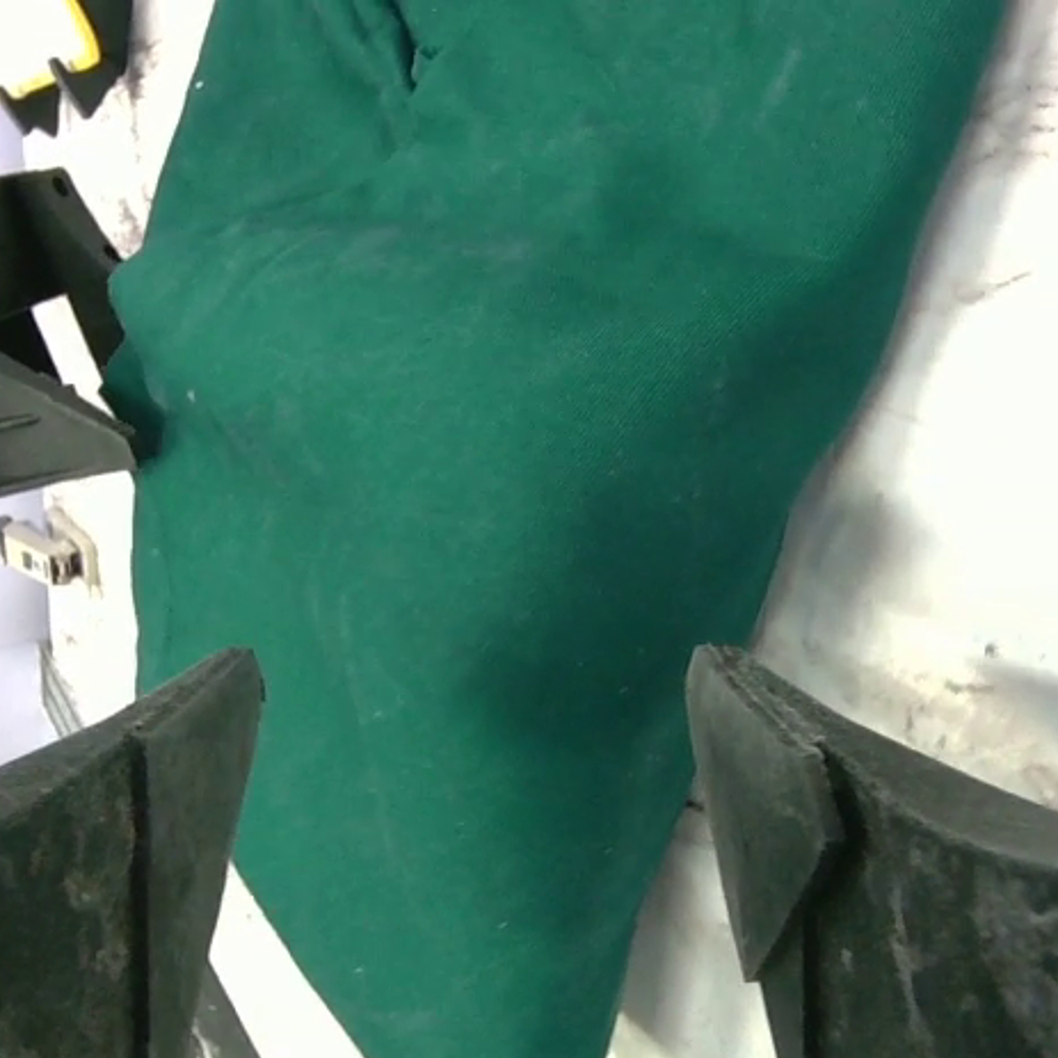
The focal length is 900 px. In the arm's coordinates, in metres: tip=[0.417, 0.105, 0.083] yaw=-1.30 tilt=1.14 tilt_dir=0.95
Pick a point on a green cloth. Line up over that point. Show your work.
Green cloth: pixel (506, 298)
Where the gripper would land: (566, 647)
Error right in the image ~ -0.014 m
Error up in the image ~ 0.063 m
Image right, in the arm's axes = (cos(yaw), sin(yaw)) = (cos(-1.30), sin(-1.30)) = (0.267, -0.964)
Image up, in the arm's axes = (-sin(yaw), cos(yaw)) = (0.964, 0.267)
Move = error right * image right + error up * image up = -0.014 * (0.267, -0.964) + 0.063 * (0.964, 0.267) = (0.057, 0.030) m
Target = tip + move = (0.417, 0.105) + (0.057, 0.030) = (0.474, 0.135) m
Distance to move = sqrt(0.057**2 + 0.030**2) = 0.064 m
Lined up already (within 0.02 m)? 0.064 >= 0.02, so no
